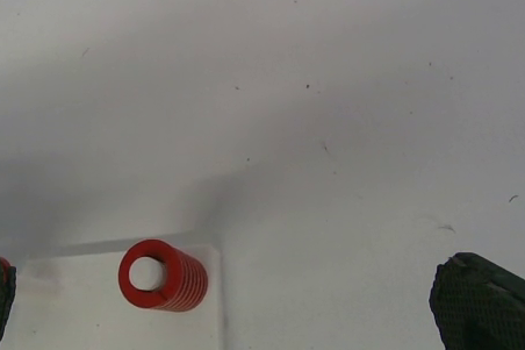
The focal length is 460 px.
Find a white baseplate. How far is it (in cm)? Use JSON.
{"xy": [77, 338], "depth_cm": 24.9}
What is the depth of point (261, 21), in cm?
32.7
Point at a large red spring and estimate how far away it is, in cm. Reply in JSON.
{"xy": [178, 288], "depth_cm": 20.6}
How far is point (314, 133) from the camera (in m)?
0.282
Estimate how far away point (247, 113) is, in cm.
29.8
